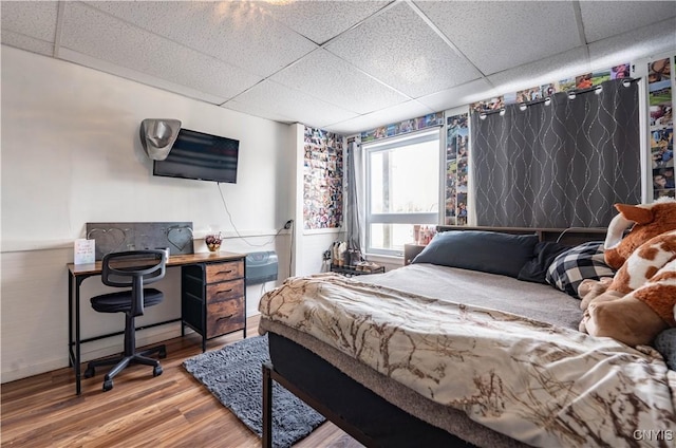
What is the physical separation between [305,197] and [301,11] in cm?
230

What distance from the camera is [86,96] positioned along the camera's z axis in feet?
7.47

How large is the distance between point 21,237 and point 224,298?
1447 millimetres

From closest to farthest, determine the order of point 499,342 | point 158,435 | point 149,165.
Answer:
point 499,342, point 158,435, point 149,165

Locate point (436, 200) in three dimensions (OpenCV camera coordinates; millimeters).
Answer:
(1155, -278, 3367)

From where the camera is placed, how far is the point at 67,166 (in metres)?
2.21

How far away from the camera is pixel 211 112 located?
300 centimetres

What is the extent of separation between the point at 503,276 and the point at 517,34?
1.58 meters

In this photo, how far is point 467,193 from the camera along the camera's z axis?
118 inches

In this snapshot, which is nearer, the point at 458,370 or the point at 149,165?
the point at 458,370

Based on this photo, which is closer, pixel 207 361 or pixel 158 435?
pixel 158 435

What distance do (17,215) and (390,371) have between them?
2.72 m

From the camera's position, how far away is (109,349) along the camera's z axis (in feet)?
7.87

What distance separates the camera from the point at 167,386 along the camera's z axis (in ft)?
6.40

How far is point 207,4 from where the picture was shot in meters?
1.58

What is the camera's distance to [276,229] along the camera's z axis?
3602 millimetres

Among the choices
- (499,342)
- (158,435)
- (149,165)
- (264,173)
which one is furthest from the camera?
(264,173)

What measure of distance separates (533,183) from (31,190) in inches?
156

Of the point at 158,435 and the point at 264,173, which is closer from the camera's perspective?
the point at 158,435

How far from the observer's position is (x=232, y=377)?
79.5 inches

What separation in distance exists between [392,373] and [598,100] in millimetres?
2723

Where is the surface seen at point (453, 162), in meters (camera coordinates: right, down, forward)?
(1.24, -0.66, 3.10)

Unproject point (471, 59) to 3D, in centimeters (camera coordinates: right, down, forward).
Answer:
(98, -121, 212)
